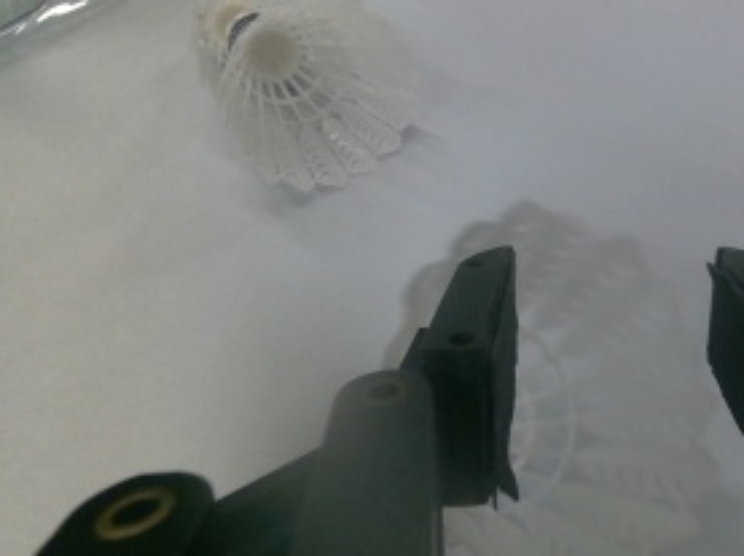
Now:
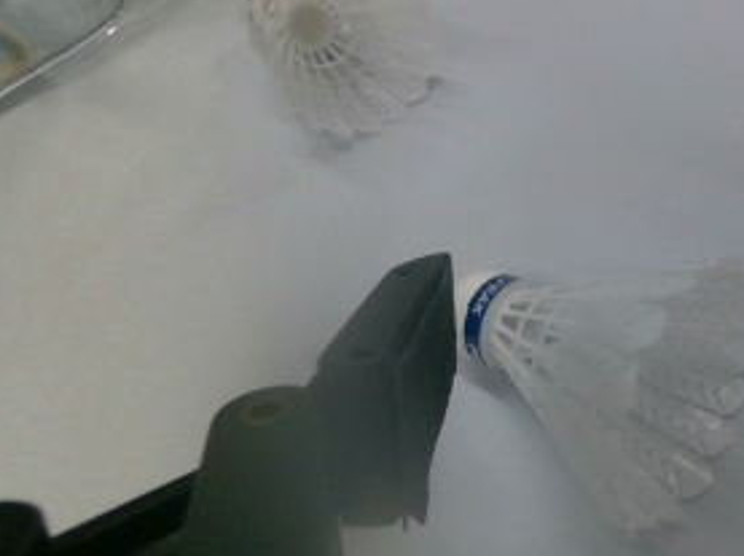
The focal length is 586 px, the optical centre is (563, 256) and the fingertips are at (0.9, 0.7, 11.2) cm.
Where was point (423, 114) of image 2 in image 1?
[394, 168]
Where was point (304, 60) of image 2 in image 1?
[262, 94]
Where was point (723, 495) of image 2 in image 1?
out of view
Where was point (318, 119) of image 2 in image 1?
[274, 169]
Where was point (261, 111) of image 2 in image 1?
[208, 146]
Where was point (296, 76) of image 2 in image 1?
[252, 114]
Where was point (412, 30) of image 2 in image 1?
[388, 74]
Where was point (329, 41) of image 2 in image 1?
[292, 73]
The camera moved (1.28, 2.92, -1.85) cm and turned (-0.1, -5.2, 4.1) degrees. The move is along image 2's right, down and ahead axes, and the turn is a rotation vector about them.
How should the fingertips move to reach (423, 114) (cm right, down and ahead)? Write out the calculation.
Match in image 1: (394, 168)
Lens distortion: small
Without the rotation = (394, 168) rotated by (0.1, 5.2, -4.1) degrees = (445, 179)
Shift in y = 179 − 114 = 65 px
Pixels from centre = 179 − 256 = -77 px
Depth = (focal length × move down − pixels from centre × move ahead) / shift = (586 × 2.92 − (-77) × (-1.85)) / 65 = (1711.12 − 142.45) / 65 = 1568.67 / 65 = 24.1 cm
Right of the camera = (x − centre x) × depth / focal length = (423 − 563) × 24.1 / 586 = -5.8 cm
Down from the camera = (y − centre y) × depth / focal length = (114 − 256) × 24.1 / 586 = -5.8 cm
From the fingertips = (right, down, depth) − fingertips = (-5.8, -5.8, 24.1) − (0.9, 0.7, 11.2) = (-6.7, -6.5, 12.9) cm
Between the fingers? no
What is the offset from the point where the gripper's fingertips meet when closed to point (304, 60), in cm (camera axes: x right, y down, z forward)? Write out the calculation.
Match in image 1: (262, 94)
Lens distortion: small
Without the rotation = (262, 94) rotated by (0.1, 5.2, -4.1) degrees = (316, 119)
Shift in y = 119 − 60 = 59 px
Pixels from centre = 119 − 256 = -137 px
Depth = (focal length × move down − pixels from centre × move ahead) / shift = (586 × 2.92 − (-137) × (-1.85)) / 59 = (1711.12 − 253.45) / 59 = 1457.67 / 59 = 24.7 cm
Right of the camera ≈ -11.0 cm
Down from the camera ≈ -8.4 cm
From the fingertips = (right, down, depth) − fingertips = (-11.0, -8.4, 24.7) − (0.9, 0.7, 11.2) = (-11.9, -9.1, 13.5) cm
Between the fingers? no
